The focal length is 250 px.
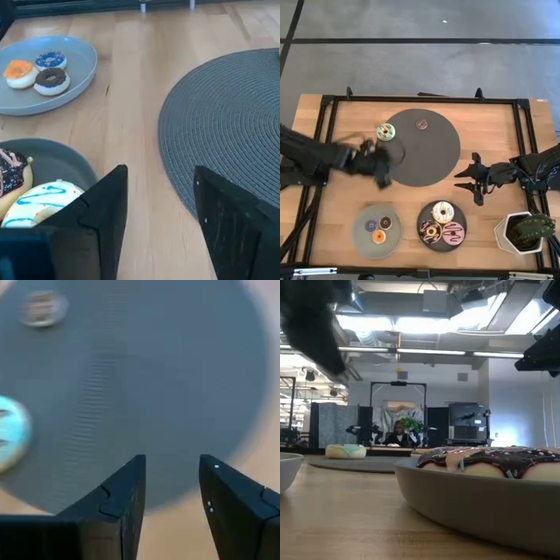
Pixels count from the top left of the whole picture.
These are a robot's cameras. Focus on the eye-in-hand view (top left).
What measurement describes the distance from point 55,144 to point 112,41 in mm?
268

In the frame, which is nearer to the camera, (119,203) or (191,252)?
(119,203)

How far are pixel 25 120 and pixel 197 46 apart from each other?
302 millimetres

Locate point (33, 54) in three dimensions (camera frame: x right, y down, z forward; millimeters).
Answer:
(-186, -149, 442)

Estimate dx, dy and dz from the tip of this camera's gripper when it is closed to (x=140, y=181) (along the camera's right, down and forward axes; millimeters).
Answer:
(-10, 25, 156)

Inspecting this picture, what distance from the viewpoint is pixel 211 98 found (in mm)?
344

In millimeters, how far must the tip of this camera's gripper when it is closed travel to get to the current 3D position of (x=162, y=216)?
141

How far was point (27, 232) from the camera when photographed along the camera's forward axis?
0.120ft

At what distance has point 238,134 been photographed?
29.8cm

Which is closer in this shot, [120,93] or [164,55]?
[120,93]

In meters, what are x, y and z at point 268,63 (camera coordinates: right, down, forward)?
(0.197, -0.118, 0.390)

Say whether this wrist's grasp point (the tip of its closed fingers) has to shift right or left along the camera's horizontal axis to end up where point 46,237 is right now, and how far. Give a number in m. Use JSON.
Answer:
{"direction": "left", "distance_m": 0.023}

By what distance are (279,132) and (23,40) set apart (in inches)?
17.07

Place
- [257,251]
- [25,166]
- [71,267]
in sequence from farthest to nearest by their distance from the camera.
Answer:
[25,166] > [257,251] > [71,267]

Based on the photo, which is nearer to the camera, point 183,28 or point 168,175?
point 168,175

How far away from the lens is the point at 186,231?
0.23 metres

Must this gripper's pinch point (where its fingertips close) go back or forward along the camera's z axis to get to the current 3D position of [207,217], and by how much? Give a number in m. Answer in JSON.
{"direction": "back", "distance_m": 0.019}

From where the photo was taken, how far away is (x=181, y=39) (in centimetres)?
45.8

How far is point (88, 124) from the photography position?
32.7 centimetres

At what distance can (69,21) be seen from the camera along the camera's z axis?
1.769 ft

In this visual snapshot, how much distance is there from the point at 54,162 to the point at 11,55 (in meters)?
0.26

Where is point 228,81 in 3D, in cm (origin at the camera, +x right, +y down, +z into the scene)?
(12.8, -8.5, 36.6)

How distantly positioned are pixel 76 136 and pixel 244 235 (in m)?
0.27

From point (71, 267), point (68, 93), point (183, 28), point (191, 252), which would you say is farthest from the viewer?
point (183, 28)

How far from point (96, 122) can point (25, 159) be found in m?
0.10

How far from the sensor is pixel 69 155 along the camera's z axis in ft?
0.90

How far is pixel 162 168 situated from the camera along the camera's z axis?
0.28 m
